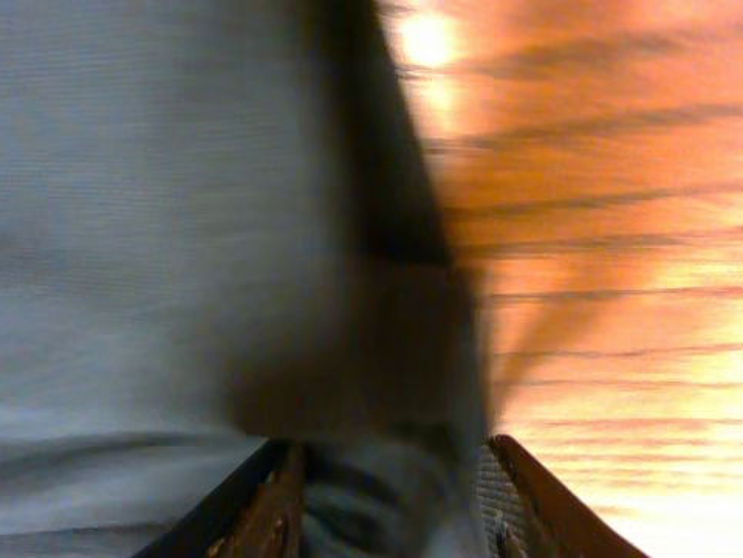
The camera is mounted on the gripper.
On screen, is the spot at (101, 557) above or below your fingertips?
Below
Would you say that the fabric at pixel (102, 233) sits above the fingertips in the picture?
Yes
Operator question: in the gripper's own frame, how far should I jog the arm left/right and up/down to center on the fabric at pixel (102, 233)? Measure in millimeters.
Left 54 millimeters, up 40 millimeters
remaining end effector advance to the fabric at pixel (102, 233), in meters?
0.016 meters
